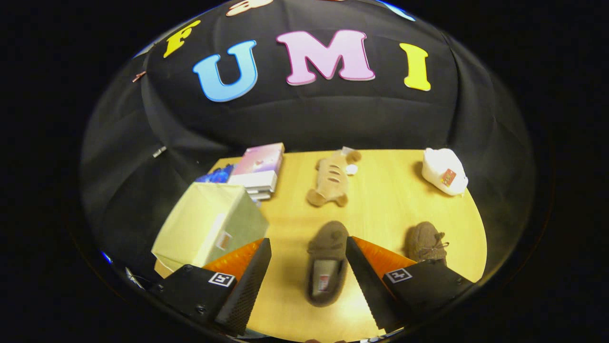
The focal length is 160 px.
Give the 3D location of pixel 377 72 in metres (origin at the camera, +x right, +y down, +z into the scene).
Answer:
(0.284, -0.493, 0.449)

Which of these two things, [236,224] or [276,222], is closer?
[236,224]

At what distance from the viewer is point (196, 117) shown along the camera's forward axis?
624 millimetres

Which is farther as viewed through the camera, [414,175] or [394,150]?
[394,150]

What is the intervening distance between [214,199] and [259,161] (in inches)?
8.13

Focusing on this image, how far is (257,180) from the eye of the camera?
1.411 ft

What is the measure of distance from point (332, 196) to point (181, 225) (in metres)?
0.444

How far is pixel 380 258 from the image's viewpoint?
0.092 metres

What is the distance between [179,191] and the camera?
2.658 feet

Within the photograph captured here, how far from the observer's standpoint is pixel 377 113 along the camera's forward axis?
1.918 feet

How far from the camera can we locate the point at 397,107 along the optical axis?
0.552 m

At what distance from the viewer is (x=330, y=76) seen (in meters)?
0.484

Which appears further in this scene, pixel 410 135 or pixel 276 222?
pixel 410 135

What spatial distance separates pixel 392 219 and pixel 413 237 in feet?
0.333

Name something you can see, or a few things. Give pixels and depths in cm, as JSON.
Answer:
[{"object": "tan plush toy", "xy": [332, 178], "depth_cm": 43.7}, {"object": "wooden table", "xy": [380, 204], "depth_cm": 41.3}, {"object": "pale yellow-green storage box", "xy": [210, 226], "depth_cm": 41.2}]

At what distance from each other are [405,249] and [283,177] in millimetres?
487

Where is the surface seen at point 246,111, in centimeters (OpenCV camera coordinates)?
(-27.8, -34.2, 60.9)

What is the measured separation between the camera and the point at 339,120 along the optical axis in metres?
0.624
